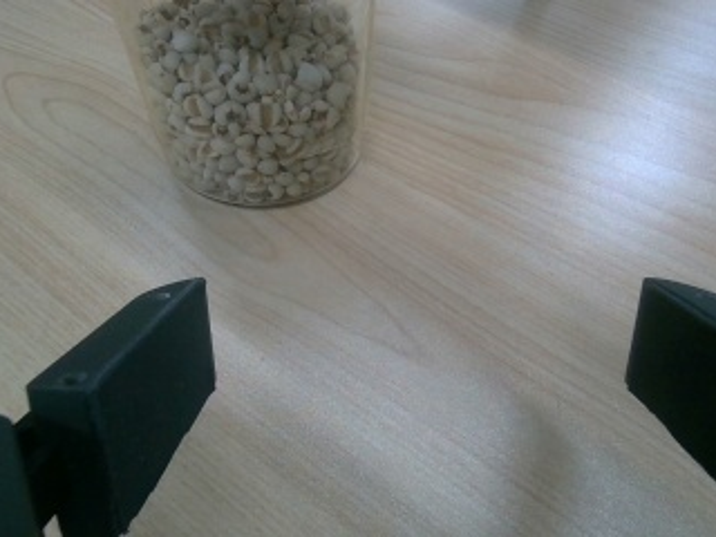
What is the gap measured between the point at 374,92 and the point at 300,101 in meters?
0.07

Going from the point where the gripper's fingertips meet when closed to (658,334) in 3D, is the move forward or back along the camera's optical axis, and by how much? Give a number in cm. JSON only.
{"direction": "back", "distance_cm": 2.8}

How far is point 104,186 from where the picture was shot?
6.11 inches

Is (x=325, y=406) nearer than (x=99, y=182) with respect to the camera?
Yes

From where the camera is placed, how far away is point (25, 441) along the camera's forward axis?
0.06 metres

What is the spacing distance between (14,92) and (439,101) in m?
0.15

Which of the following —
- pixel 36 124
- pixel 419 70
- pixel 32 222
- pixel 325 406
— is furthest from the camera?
pixel 419 70

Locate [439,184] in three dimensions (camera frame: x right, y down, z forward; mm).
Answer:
(27, -28, 161)

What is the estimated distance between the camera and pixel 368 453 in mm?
111

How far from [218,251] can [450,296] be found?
0.07 metres

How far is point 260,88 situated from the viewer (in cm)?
12.2

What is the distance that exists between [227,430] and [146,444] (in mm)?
45

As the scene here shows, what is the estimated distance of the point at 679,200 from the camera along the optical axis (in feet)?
0.53

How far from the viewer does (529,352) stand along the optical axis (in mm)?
126

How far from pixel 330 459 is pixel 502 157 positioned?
0.383 ft

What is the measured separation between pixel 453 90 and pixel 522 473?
14.3 cm

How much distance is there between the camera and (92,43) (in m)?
0.20

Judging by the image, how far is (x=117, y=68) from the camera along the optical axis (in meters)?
0.19

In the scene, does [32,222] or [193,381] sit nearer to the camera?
[193,381]

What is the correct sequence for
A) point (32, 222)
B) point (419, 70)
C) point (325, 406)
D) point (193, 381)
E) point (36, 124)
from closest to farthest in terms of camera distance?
point (193, 381) → point (325, 406) → point (32, 222) → point (36, 124) → point (419, 70)

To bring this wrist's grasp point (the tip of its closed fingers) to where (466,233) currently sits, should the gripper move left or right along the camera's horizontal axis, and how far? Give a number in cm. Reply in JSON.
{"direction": "right", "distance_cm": 2.0}

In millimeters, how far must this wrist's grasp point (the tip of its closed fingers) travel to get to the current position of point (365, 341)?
23

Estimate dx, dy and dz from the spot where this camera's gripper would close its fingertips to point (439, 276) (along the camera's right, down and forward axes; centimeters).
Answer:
(1.0, -0.4, 2.8)

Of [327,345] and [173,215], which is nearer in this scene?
[327,345]

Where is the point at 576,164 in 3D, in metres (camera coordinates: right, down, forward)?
(0.078, -0.037, 0.169)

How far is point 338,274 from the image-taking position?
0.457 ft

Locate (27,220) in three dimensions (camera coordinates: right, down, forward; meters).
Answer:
(-0.097, -0.014, 0.146)
